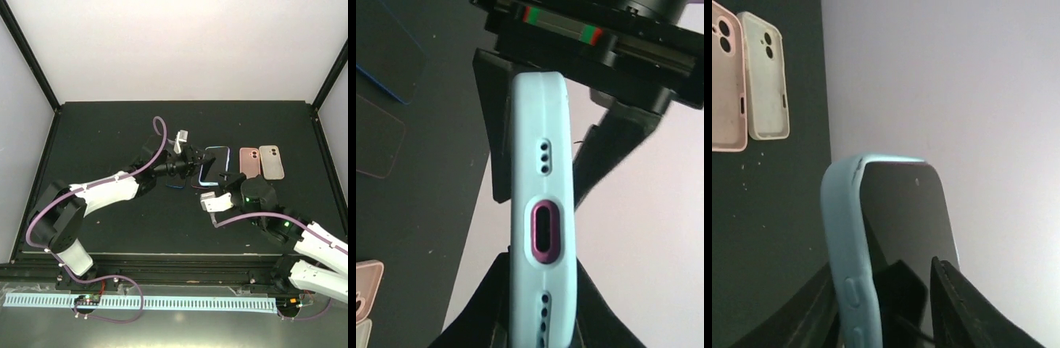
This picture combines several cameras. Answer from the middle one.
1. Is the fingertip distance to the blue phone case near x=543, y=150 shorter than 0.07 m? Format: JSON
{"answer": true}
